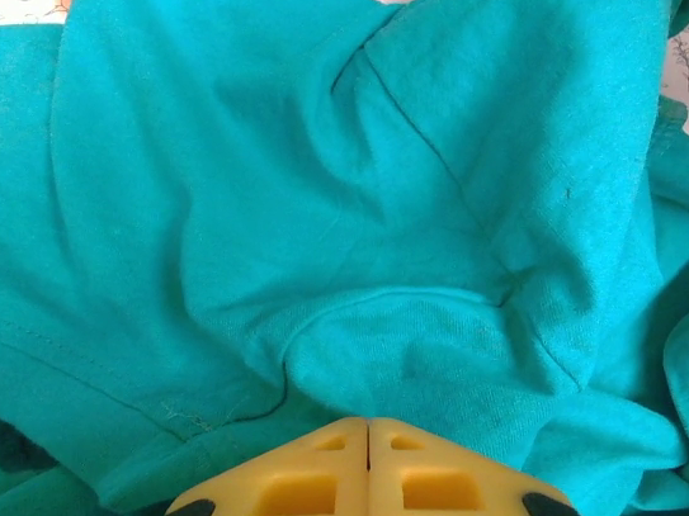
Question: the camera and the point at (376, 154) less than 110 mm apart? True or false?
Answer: False.

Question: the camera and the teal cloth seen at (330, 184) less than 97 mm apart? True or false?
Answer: False.

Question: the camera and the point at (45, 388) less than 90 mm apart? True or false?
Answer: False.

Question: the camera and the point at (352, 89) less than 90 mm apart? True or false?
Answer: False.

